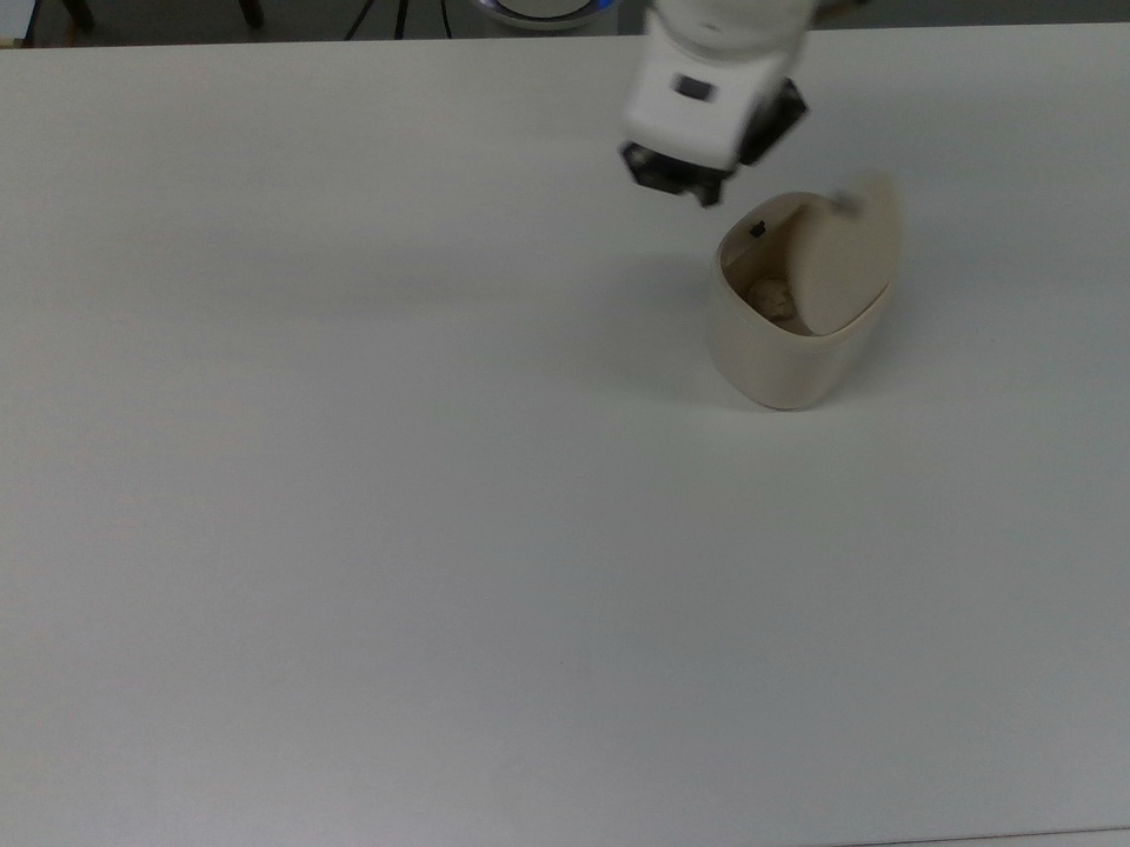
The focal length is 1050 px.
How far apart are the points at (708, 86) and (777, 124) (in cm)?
15.7
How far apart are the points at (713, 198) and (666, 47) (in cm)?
21.2
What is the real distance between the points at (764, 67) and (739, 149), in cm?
14.5
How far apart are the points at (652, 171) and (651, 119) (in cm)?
12.6
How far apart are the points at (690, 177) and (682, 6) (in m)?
0.20
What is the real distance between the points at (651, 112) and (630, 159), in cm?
12.9
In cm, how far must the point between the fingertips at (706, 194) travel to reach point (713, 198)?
1.6
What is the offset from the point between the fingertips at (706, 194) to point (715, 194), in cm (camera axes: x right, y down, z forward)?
0.5, 0.4, -1.8
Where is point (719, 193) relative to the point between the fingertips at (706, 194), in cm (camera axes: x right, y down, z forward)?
0.8, 0.4, -2.1
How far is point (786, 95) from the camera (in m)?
0.69
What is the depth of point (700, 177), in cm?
71.3
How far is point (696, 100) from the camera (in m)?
0.56
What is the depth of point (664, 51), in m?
0.56
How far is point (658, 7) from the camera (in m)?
0.55
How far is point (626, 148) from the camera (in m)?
0.69
